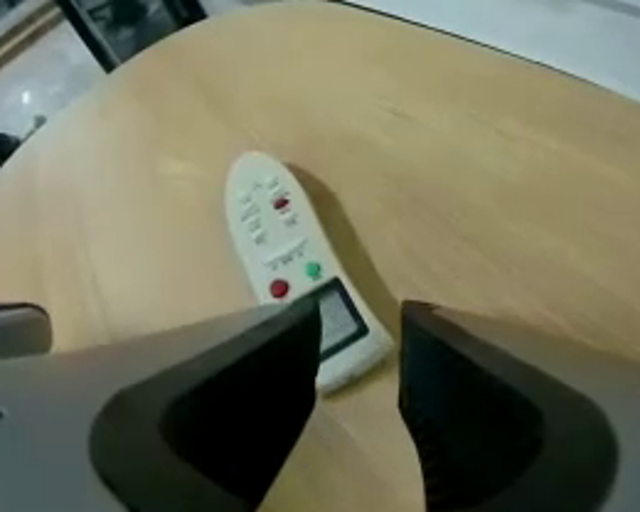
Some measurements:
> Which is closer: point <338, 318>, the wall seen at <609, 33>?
point <338, 318>
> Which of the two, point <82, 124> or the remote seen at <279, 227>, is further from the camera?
point <82, 124>
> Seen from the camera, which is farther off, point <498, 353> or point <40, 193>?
point <40, 193>
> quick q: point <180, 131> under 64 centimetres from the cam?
yes
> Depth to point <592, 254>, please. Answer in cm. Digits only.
14.5
